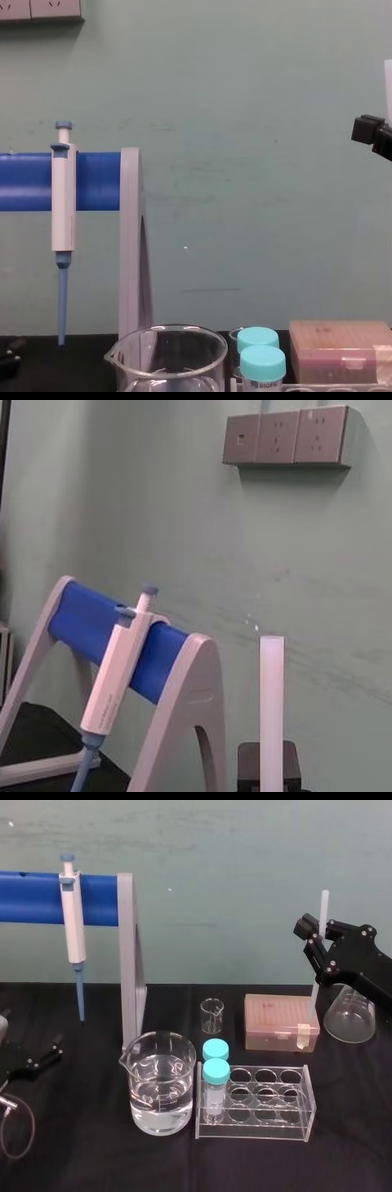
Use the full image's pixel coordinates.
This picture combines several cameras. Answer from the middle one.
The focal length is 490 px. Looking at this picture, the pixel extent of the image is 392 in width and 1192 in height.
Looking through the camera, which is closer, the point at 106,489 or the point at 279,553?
the point at 279,553

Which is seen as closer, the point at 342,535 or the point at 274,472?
the point at 342,535

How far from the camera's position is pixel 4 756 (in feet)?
2.38

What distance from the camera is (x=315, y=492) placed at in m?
0.78

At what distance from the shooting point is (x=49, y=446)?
5.154 ft

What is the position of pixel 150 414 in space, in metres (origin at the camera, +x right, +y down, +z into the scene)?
(-0.104, -0.424, 1.141)

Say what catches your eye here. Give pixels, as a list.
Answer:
- rod (270,713)

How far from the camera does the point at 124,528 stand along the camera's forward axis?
1226 millimetres

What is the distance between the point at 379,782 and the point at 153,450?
83.3cm

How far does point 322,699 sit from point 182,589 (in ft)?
1.32

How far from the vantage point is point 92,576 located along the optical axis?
134.8cm

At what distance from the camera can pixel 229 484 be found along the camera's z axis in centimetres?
93.7

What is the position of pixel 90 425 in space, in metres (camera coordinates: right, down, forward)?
(-0.292, -0.474, 1.371)

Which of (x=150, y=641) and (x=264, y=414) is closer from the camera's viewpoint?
(x=150, y=641)

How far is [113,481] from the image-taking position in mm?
1266

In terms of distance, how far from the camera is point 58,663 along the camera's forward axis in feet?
5.08

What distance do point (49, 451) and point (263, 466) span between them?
94.3 centimetres

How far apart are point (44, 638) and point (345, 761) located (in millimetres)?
475
